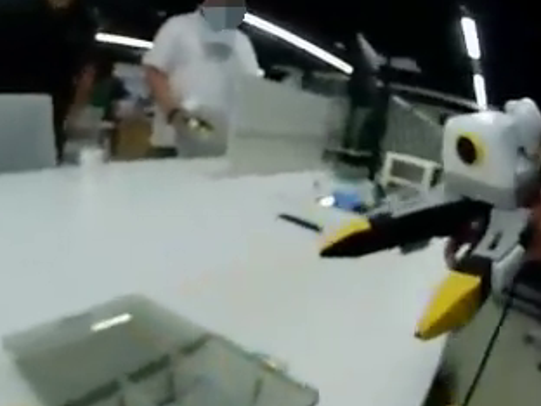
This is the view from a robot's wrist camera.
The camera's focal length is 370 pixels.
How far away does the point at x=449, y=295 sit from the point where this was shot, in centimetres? About 19.6 centimetres from the camera.
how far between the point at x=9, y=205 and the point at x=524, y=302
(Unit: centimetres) approx 356.9 centimetres
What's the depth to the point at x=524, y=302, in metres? 2.634 metres from the camera.
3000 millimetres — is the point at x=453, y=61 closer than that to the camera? No
